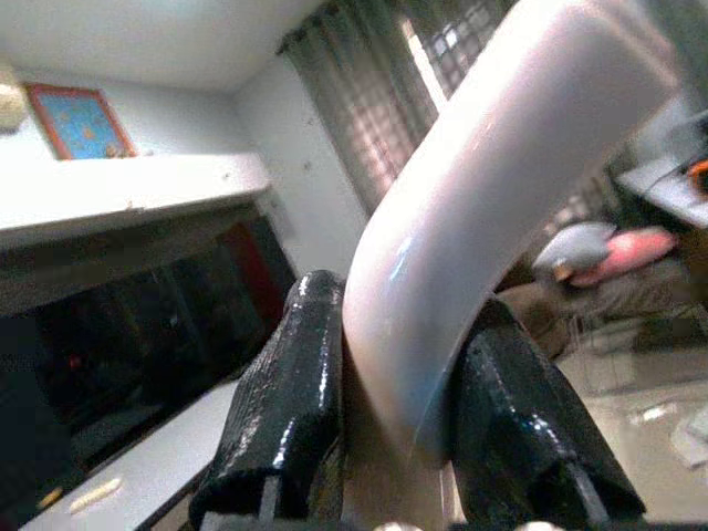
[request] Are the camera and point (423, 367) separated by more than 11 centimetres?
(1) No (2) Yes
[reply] (1)
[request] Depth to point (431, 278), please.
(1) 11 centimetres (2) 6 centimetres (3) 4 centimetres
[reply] (2)
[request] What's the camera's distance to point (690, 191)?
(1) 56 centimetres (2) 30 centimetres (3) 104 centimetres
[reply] (3)
